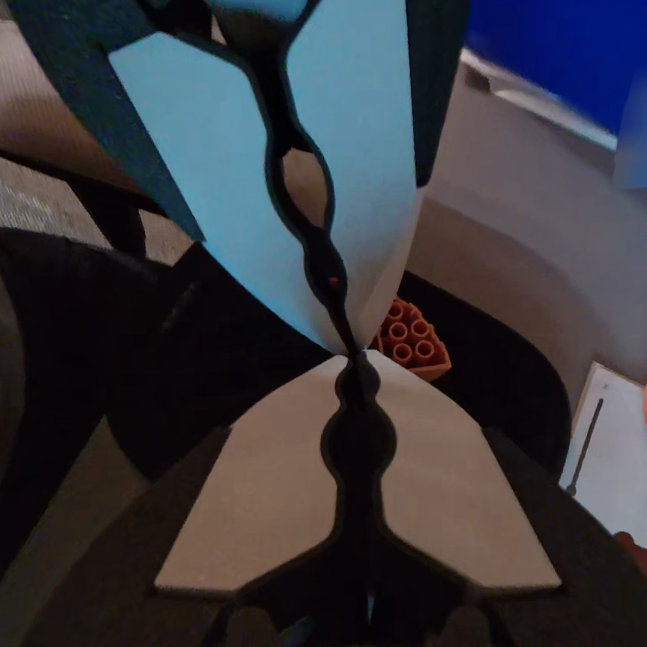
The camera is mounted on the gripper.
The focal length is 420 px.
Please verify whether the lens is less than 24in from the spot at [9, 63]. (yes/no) Yes
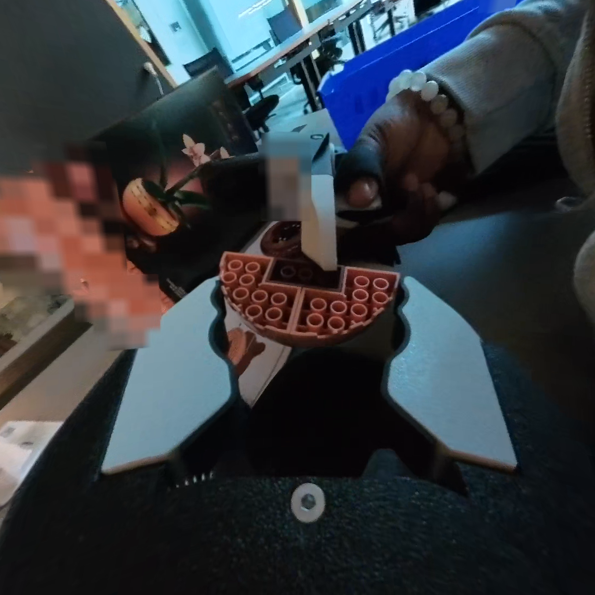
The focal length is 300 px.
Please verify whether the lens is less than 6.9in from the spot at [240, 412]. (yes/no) No
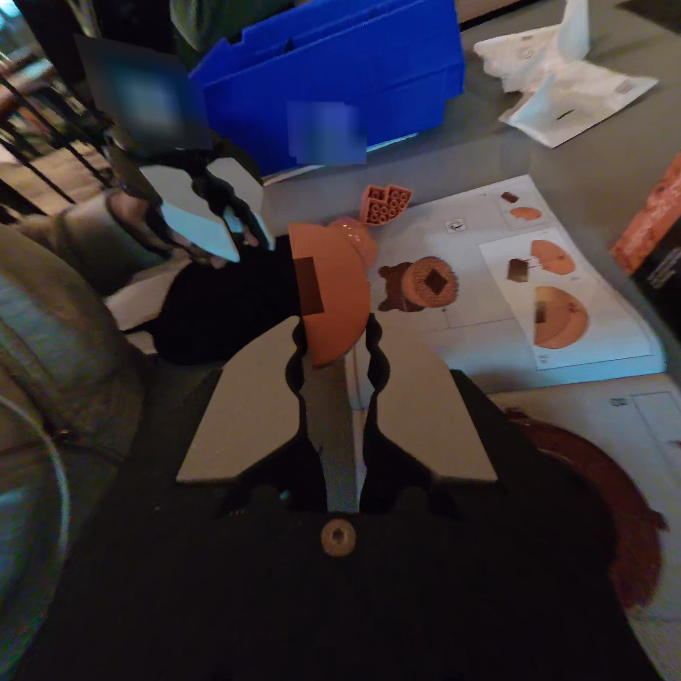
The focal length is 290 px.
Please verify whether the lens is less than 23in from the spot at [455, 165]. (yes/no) Yes
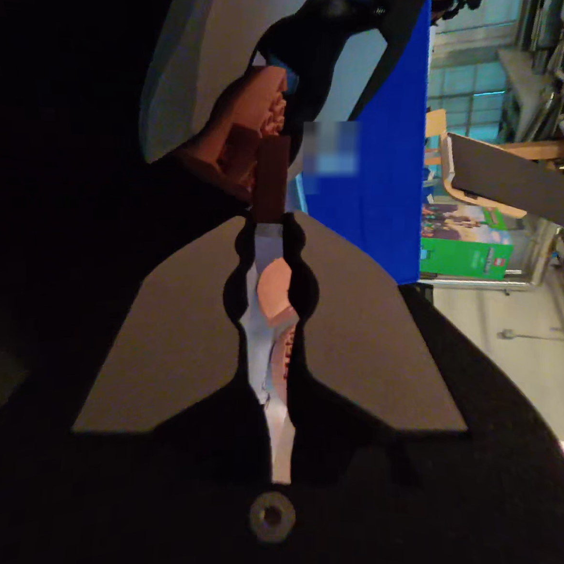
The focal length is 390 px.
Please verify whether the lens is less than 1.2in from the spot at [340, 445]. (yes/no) No
